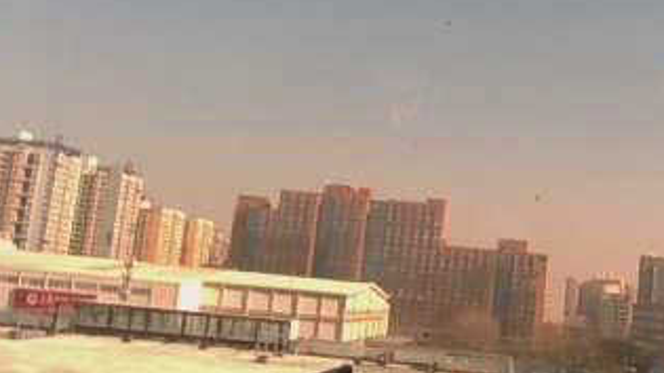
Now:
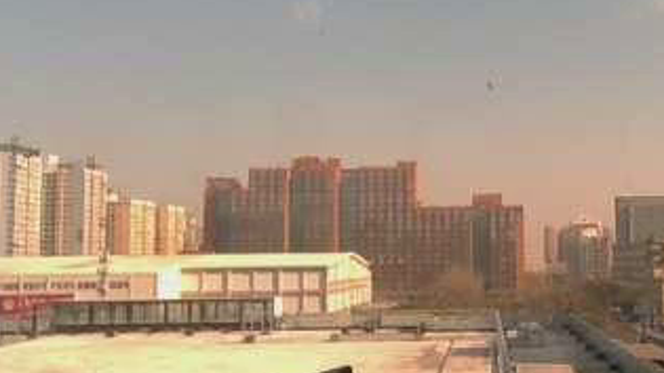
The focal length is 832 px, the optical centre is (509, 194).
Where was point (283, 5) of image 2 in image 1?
[337, 37]
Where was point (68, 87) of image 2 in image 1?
[117, 93]
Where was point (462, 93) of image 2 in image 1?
[501, 141]
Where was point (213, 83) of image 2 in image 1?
[260, 104]
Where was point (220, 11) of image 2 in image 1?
[275, 36]
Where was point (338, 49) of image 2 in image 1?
[385, 85]
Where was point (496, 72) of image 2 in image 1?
[536, 124]
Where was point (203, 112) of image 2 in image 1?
[246, 132]
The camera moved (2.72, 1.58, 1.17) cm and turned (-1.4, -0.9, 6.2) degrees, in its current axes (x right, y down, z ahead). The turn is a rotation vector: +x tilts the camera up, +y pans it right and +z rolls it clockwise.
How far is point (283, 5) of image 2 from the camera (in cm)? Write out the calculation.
Same point in image 1: (337, 37)
Lens distortion: small
Without the rotation = (337, 37) rotated by (1.4, 0.9, -6.2) degrees = (333, 35)
Shift in x = 333 − 283 = 50 px
Pixels from centre = 333 − 509 = -176 px
Depth = (focal length × move right − pixels from centre × move ahead) / shift = (832 × 2.72 − (-176) × 1.17) / 50 = (2263.04 − (-205.92)) / 50 = 2468.96 / 50 = 49.4 cm
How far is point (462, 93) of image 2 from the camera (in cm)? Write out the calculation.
Same point in image 1: (501, 141)
Lens distortion: small
Without the rotation = (501, 141) rotated by (1.4, 0.9, -6.2) degrees = (507, 121)
Shift in x = 507 − 462 = 45 px
Pixels from centre = 507 − 509 = -2 px
Depth = (focal length × move right − pixels from centre × move ahead) / shift = (832 × 2.72 − (-2) × 1.17) / 45 = (2263.04 − (-2.34)) / 45 = 2265.38 / 45 = 50.3 cm
